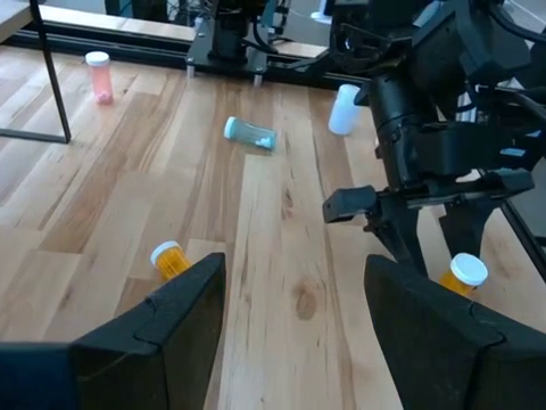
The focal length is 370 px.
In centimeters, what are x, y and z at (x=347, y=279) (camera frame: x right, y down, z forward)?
(6.7, 6.8, 33.5)

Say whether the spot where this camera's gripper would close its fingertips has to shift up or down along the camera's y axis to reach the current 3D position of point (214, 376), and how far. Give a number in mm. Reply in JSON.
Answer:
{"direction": "down", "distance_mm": 101}

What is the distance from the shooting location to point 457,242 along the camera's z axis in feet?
1.044

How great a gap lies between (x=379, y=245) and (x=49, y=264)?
0.301 metres

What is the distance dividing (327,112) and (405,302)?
1.626ft

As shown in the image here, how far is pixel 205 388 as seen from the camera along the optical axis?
0.083m

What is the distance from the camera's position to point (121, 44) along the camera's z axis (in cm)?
57.2

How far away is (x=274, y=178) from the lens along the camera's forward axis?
42.3cm

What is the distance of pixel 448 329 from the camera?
0.067m

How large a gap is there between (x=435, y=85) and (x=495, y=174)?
90 mm

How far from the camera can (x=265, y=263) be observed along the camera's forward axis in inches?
13.21

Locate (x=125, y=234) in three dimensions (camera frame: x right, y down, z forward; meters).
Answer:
(-0.135, 0.027, 0.336)

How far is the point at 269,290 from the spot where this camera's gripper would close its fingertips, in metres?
0.213

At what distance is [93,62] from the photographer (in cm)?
44.5

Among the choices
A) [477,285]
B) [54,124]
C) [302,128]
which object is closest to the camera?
[477,285]

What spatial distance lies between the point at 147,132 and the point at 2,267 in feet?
0.720

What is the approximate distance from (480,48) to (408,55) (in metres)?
0.054

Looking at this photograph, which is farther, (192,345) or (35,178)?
(35,178)

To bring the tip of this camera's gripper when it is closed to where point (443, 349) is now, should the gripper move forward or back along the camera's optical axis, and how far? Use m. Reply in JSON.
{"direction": "back", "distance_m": 0.040}

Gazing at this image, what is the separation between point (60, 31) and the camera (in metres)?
0.584

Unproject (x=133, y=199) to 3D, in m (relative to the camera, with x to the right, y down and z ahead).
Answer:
(-0.140, -0.005, 0.368)

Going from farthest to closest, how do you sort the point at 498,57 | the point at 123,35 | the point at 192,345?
1. the point at 123,35
2. the point at 498,57
3. the point at 192,345

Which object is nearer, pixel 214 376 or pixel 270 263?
pixel 214 376

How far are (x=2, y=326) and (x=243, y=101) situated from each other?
1.296 ft

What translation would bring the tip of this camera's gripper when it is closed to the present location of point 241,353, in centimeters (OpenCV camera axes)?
(-3.2, 9.0, 16.3)

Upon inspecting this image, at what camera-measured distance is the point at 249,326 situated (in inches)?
11.37
